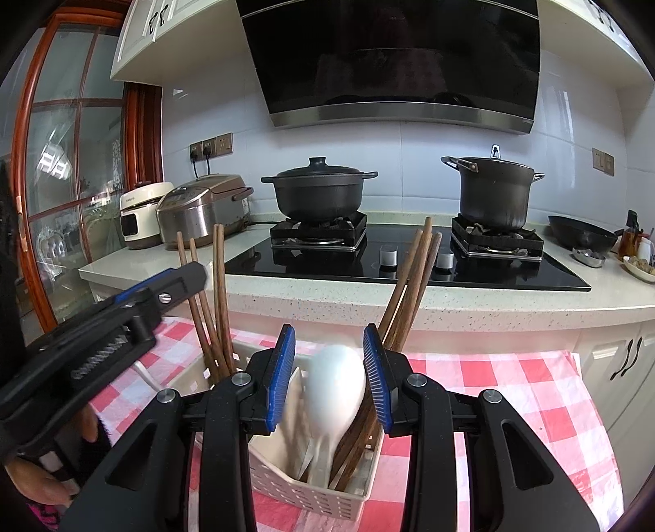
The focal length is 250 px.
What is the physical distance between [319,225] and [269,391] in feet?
1.785

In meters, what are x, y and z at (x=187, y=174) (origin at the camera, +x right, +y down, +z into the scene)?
(-0.688, -0.467, 1.025)

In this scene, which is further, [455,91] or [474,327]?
[455,91]

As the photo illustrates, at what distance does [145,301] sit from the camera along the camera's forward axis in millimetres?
91

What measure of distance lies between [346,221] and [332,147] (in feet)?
1.362

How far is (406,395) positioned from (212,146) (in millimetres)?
1175

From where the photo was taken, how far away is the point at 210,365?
6.91 inches

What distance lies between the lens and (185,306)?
0.483 metres

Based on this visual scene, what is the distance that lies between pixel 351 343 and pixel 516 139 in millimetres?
912

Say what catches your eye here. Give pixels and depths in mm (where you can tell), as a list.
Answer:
- checked tablecloth [511,385]: 271 mm
- white spoon [334,393]: 117 mm
- white slotted utensil basket [310,492]

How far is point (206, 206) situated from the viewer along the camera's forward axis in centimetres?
67.6

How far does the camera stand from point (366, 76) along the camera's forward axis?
57.9cm

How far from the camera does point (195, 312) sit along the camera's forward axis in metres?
0.177

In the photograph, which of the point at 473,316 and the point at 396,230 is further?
the point at 396,230

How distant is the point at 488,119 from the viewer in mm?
581

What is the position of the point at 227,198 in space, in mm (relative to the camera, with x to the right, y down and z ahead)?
(-326, -232, 746)

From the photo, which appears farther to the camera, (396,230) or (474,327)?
(396,230)

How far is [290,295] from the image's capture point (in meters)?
0.389
